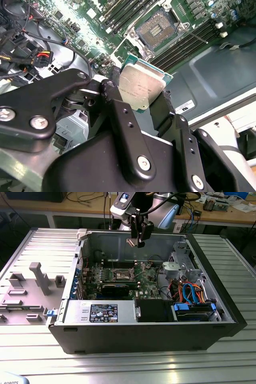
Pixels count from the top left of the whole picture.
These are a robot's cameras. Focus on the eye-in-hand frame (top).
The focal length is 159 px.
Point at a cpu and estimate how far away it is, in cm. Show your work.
Location: (142, 88)
Opposite edges: (119, 74), (158, 95)
Apparent size = sqrt((158 - 119)^2 + (95 - 74)^2) = 44 px
Actual size ≈ 4.2 cm
Distance = focal length * actual size / apparent size = 159 * 4.2 / 44 = 15.2 cm
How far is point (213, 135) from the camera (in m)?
0.383
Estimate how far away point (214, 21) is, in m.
0.262
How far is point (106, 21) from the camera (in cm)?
26.9
